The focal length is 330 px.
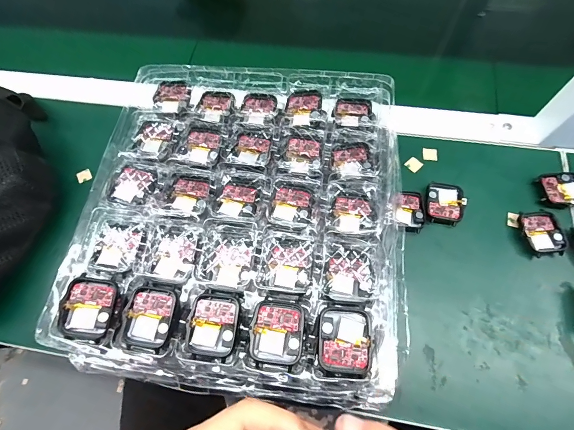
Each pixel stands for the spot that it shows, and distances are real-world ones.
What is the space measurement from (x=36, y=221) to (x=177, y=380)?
23.0cm

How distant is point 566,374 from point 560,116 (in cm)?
25.3

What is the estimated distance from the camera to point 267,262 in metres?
0.264

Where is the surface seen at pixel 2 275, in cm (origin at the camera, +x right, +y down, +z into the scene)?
(-28.9, 6.2, 32.6)

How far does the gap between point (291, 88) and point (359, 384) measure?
0.909 feet

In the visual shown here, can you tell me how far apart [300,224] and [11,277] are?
1.006ft

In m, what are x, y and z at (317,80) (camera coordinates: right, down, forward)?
(0.031, -0.138, 0.334)

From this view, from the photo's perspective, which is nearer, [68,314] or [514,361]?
[68,314]

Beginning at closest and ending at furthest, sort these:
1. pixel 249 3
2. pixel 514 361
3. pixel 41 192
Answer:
pixel 514 361, pixel 41 192, pixel 249 3

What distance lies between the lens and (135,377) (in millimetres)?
265

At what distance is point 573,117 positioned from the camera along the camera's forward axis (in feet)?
1.087

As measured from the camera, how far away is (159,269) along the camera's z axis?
0.269 meters

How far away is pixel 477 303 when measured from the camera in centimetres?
31.4

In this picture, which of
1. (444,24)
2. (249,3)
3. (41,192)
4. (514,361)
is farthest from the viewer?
(249,3)

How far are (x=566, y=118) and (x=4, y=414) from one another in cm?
139.5

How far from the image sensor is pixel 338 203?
0.284 meters

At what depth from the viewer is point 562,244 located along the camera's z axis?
0.324 metres

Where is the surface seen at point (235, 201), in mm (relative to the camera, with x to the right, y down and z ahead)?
(-47, -12, 292)

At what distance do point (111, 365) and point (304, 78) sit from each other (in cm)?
31.4

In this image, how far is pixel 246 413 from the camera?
0.179m

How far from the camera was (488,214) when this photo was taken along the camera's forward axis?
1.147ft

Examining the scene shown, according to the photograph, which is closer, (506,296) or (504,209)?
(506,296)
